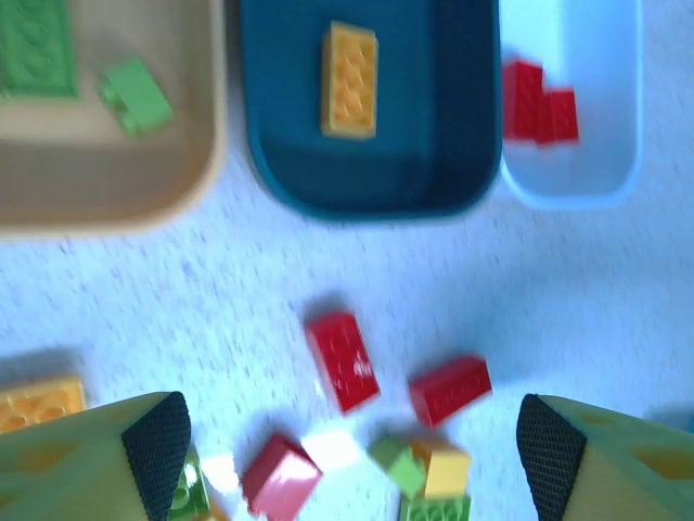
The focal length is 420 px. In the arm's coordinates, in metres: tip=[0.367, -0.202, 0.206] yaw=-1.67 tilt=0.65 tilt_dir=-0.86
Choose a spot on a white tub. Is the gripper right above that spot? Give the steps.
White tub: pixel (587, 42)
Going straight down, the gripper lands at: (212, 308)
Error right in the picture ≈ 0.317 m
Error up in the picture ≈ 0.221 m
Picture right, in the arm's axes = (cos(yaw), sin(yaw)) = (cos(-1.67), sin(-1.67)) = (-0.099, -0.995)
Picture up, in the arm's axes = (-sin(yaw), cos(yaw)) = (0.995, -0.099)
Move = error right × picture right + error up × picture up = 0.317 × (-0.099, -0.995) + 0.221 × (0.995, -0.099) = (0.189, -0.337) m
Goal = tip + move = (0.367, -0.202) + (0.189, -0.337) = (0.556, -0.539) m
Distance to move = √(0.189² + (-0.337)²) = 0.386 m
Lined up (within 0.02 m)? 0.386 ≥ 0.02, so no
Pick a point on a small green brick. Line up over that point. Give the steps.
Small green brick: pixel (392, 453)
Going straight down, the gripper lands at: (212, 308)
Error right in the picture ≈ 0.120 m
Error up in the picture ≈ -0.110 m
Picture right, in the arm's axes = (cos(yaw), sin(yaw)) = (cos(-1.67), sin(-1.67)) = (-0.099, -0.995)
Picture up, in the arm's axes = (-sin(yaw), cos(yaw)) = (0.995, -0.099)
Move = error right × picture right + error up × picture up = 0.120 × (-0.099, -0.995) + (-0.110) × (0.995, -0.099) = (-0.121, -0.109) m
Goal = tip + move = (0.367, -0.202) + (-0.121, -0.109) = (0.246, -0.311) m
Distance to move = √((-0.121)² + (-0.109)²) = 0.163 m
Lined up before moving (within 0.02 m)? 0.163 ≥ 0.02, so no
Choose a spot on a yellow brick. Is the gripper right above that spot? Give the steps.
Yellow brick: pixel (350, 48)
Going straight down, the gripper lands at: (212, 308)
Error right in the picture ≈ 0.082 m
Error up in the picture ≈ 0.167 m
Picture right, in the arm's axes = (cos(yaw), sin(yaw)) = (cos(-1.67), sin(-1.67)) = (-0.099, -0.995)
Picture up, in the arm's axes = (-sin(yaw), cos(yaw)) = (0.995, -0.099)
Move = error right × picture right + error up × picture up = 0.082 × (-0.099, -0.995) + 0.167 × (0.995, -0.099) = (0.158, -0.098) m
Goal = tip + move = (0.367, -0.202) + (0.158, -0.098) = (0.525, -0.300) m
Distance to move = √(0.158² + (-0.098)²) = 0.186 m
Lined up (within 0.02 m)? 0.186 ≥ 0.02, so no
